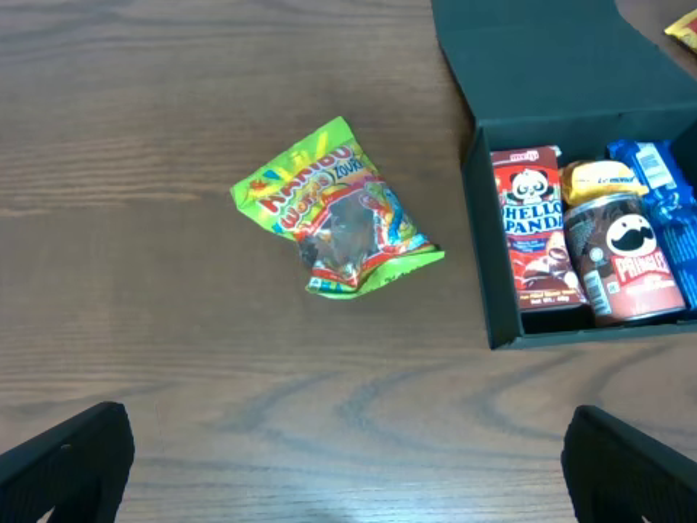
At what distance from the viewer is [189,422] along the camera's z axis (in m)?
0.417

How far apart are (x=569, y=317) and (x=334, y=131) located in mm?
276

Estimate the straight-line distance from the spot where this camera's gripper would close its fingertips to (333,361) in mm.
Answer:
336

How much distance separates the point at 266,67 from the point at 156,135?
5.57 inches

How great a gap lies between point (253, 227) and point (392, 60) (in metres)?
0.238

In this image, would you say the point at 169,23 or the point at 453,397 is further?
the point at 169,23

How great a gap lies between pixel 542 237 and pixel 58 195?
0.477 metres

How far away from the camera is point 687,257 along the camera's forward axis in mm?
381

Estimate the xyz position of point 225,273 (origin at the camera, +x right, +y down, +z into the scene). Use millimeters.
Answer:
(-119, 12, 454)

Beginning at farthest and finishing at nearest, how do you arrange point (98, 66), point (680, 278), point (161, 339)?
point (98, 66)
point (161, 339)
point (680, 278)

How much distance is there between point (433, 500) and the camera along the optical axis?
0.390 metres

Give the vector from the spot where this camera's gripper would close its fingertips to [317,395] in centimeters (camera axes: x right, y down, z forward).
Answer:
(-2.6, 8.5, 32.3)

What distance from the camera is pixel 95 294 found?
455 millimetres

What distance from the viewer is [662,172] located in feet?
1.345

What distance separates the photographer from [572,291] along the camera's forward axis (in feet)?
1.248

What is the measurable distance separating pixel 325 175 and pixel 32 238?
1.019 ft

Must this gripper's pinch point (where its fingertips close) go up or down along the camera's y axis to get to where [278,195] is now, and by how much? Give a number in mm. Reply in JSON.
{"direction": "up", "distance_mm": 93}

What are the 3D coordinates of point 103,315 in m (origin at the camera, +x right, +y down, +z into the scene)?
(-0.235, 0.052, 0.448)

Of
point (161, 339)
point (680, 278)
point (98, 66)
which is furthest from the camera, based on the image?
point (98, 66)

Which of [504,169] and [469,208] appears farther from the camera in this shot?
[469,208]

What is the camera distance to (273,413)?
415mm

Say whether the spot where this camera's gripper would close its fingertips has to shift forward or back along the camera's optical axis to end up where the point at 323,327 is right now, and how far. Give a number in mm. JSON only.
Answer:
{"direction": "forward", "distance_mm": 339}

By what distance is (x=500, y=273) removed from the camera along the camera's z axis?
38.5 cm

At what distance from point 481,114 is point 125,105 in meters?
0.380

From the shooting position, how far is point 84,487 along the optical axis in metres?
0.081

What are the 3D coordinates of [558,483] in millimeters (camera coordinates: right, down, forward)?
(173, 183, 389)

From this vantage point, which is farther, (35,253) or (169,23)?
(169,23)
